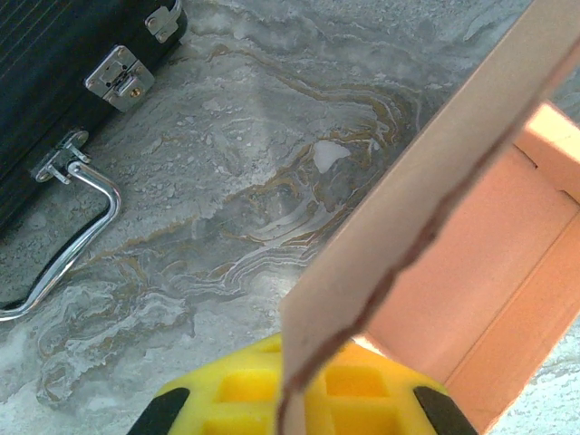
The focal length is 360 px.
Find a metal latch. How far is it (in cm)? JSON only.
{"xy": [121, 79], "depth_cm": 17.8}
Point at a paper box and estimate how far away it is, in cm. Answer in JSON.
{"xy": [451, 267], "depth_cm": 20.1}
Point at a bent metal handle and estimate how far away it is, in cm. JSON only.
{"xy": [63, 260], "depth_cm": 20.1}
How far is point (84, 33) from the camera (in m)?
0.15
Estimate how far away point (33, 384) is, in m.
0.21
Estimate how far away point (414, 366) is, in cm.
19.9
